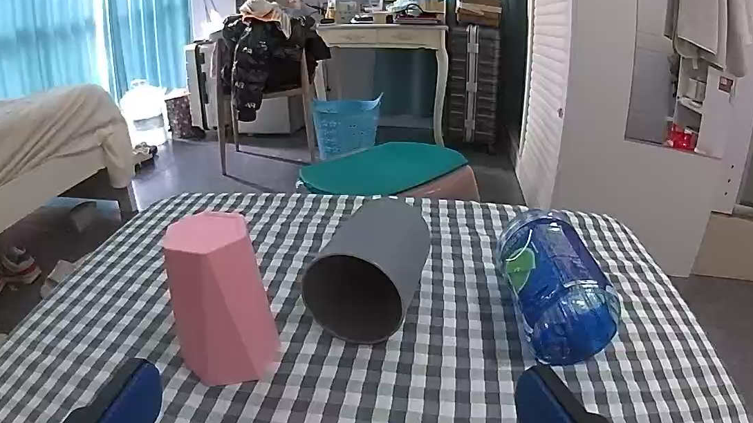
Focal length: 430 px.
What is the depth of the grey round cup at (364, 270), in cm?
32.3
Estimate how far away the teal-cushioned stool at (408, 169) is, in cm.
76.7
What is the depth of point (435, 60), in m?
2.331
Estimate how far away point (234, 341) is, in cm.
24.3
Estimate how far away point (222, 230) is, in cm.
23.6
